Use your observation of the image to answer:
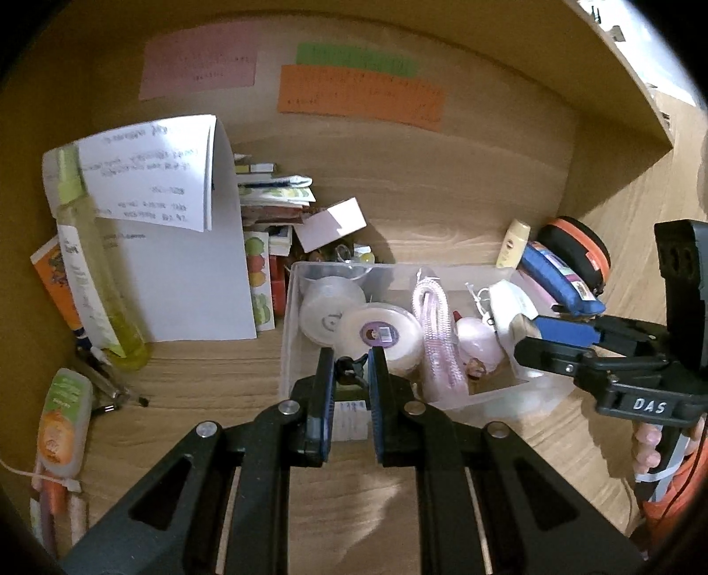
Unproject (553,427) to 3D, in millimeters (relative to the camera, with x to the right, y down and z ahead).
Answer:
(203, 144, 194)

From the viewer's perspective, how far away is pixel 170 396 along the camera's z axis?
7.48 inches

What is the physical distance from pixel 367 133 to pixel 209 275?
0.787ft

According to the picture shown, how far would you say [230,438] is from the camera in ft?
0.224

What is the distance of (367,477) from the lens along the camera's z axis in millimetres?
164

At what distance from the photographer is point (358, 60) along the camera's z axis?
235mm

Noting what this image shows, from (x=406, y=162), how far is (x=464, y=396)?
11.37 inches

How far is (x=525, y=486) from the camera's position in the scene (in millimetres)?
46

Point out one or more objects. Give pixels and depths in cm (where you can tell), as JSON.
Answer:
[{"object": "orange tube", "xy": [53, 281]}, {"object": "white label", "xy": [351, 422], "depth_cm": 16.3}, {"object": "clear plastic bin", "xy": [292, 310]}, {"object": "pink coiled tube", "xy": [436, 327], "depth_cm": 18.7}, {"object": "orange-black case", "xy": [580, 252], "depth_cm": 32.9}, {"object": "tall yellow spray bottle", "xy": [93, 266]}]

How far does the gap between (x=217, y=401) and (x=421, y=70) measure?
0.423m

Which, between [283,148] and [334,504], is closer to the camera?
[334,504]

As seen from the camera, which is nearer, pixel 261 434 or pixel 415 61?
pixel 261 434

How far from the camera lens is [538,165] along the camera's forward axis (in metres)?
0.362

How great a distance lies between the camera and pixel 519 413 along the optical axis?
20.1cm

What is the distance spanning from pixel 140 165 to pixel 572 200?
0.627 metres

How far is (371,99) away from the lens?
0.269 m

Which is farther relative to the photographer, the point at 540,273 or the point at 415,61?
the point at 540,273

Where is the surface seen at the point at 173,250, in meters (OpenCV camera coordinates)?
(-0.154, -0.030, 0.194)
